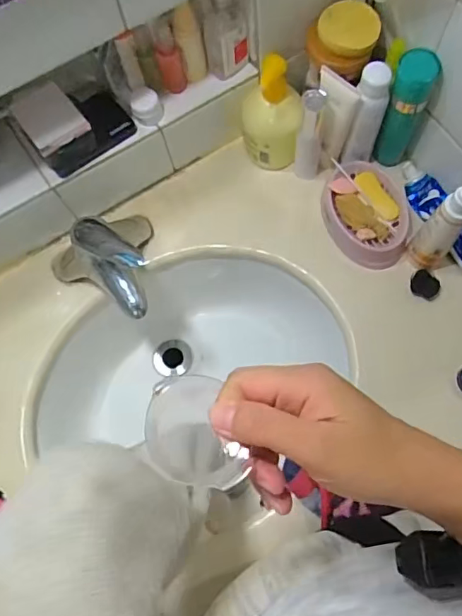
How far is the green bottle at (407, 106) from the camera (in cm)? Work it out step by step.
Edge pixels: (427, 48), (382, 165)
Real size ≈ 16.2 cm
Size in the image = √((427 − 382)² + (165 − 48)²) = 125 px
Focal length ≈ 500 px
Distance from the camera = focal length × real size ÷ size in the image = 500 × 16.2 ÷ 125 = 64.8 cm
